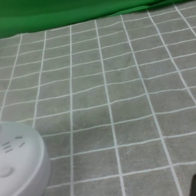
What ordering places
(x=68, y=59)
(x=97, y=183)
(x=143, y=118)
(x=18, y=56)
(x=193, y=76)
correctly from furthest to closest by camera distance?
(x=18, y=56)
(x=68, y=59)
(x=193, y=76)
(x=143, y=118)
(x=97, y=183)

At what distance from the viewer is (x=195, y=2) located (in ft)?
1.98

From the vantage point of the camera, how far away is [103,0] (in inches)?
24.80

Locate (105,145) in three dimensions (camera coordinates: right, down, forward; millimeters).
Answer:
(8, 50, 354)

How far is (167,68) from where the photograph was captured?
0.45 metres

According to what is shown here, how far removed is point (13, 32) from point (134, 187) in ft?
1.46

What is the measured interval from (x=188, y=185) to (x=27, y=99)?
375 mm

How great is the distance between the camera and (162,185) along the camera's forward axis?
11.72 inches

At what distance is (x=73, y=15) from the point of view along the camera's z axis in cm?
63.6

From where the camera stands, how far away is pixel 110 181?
0.31m

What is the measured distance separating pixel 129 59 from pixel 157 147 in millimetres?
185

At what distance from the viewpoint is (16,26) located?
0.64 metres

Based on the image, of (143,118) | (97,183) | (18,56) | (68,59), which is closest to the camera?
(97,183)

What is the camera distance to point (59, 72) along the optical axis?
1.632ft

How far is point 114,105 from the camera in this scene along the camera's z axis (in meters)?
0.41

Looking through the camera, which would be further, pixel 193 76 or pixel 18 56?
pixel 18 56

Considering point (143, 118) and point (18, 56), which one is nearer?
point (143, 118)

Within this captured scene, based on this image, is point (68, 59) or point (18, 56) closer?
point (68, 59)

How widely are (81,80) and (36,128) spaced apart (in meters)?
0.10

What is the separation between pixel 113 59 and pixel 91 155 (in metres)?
0.20

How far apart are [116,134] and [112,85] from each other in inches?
3.72

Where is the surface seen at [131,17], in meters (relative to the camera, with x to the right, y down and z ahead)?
(0.060, -0.145, 0.607)

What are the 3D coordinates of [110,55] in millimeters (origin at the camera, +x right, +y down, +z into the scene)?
(19, -65, 510)
